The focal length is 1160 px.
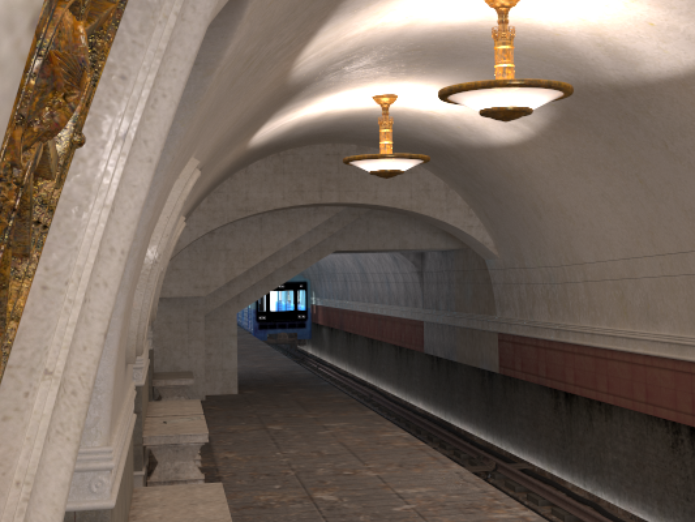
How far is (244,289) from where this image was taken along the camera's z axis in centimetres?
1934

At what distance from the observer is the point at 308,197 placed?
17.9 metres

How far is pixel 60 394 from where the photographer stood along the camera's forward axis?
4.06ft

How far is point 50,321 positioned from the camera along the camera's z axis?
4.01 ft

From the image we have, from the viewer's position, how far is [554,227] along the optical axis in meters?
15.2

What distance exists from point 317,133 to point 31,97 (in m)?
15.7

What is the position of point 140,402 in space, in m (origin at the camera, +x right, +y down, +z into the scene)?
(-1.92, 1.30, 11.01)

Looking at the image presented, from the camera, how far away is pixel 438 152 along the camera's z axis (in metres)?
16.5

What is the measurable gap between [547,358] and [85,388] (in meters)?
15.8

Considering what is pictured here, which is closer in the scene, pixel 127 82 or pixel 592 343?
pixel 127 82

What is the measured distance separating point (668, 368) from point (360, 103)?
4.69m

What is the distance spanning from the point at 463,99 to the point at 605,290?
6.44 meters

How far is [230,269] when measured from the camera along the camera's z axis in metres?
18.6

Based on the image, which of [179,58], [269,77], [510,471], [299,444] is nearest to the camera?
[179,58]

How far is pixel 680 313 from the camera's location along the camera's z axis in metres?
12.2

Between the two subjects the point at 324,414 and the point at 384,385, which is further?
the point at 384,385

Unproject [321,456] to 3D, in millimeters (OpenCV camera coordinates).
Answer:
(-275, 2113, 12816)

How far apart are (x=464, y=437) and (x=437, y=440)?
1.61 feet

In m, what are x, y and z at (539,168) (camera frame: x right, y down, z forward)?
(2.37, -1.13, 14.15)

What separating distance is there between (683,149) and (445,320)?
1262 cm

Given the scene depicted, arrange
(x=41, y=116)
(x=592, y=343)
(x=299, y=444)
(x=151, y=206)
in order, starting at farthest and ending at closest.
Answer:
1. (x=592, y=343)
2. (x=299, y=444)
3. (x=151, y=206)
4. (x=41, y=116)

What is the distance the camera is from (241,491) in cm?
1086

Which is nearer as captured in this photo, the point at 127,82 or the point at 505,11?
the point at 127,82
